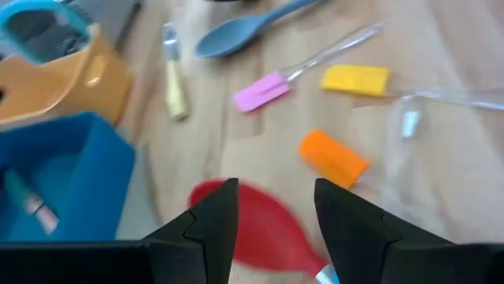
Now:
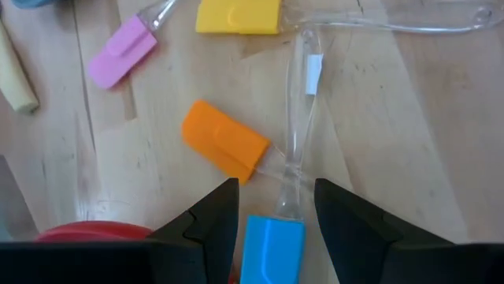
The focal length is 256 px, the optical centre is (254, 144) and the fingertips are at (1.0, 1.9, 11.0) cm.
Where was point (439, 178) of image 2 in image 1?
out of view
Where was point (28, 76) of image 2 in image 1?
[186, 98]
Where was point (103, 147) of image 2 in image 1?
[232, 150]
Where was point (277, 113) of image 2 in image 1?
[377, 146]
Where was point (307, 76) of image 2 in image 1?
[403, 125]
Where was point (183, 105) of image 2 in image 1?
[303, 131]
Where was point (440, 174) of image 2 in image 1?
out of view
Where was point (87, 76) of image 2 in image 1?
[229, 104]
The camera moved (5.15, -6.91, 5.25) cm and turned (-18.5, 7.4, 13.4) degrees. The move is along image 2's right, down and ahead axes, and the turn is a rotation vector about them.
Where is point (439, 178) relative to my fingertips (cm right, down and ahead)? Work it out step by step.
In image 1: out of view, so can't triangulate
Estimated depth: about 13.2 cm
Right of the camera: about 9.7 cm
Down from the camera: about 1.8 cm
Offset = (right, down, depth) - fingertips = (9.7, 1.8, 13.2) - (1.0, 1.9, 11.0) = (8.7, -0.1, 2.2) cm
Would closing now pinch that exact spot? no
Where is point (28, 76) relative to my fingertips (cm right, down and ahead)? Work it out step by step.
In image 1: (186, 98)
Lens distortion: small
Corrected for the turn = (186, 98) rotated by (18.5, -7.4, -13.4) degrees = (118, 25)
Parallax in x = 118 - 28 = 90 px
Pixels from centre = 118 - 254 = -136 px
Depth = (focal length * move right - pixels from centre * move ahead) / parallax = (256 * 5.15 - (-136) * 5.25) / 90 = (1318.4 - (-714)) / 90 = 2032.4 / 90 = 22.6 cm
Right of the camera: about -20.2 cm
Down from the camera: about -6.0 cm
Offset = (right, down, depth) - fingertips = (-20.2, -6.0, 22.6) - (1.0, 1.9, 11.0) = (-21.2, -7.9, 11.6) cm
Would closing now pinch that exact spot? no
